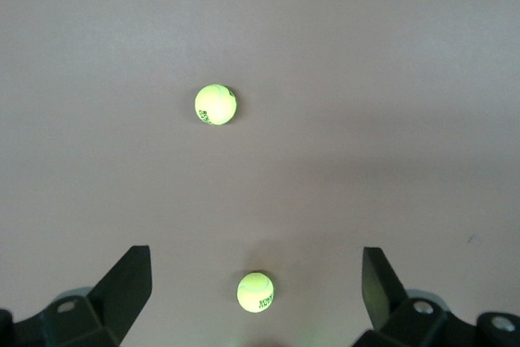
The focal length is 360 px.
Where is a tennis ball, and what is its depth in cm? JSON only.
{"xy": [215, 104], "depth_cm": 58.0}
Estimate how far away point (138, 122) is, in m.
0.64
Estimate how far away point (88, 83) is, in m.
0.63
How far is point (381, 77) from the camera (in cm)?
63.4
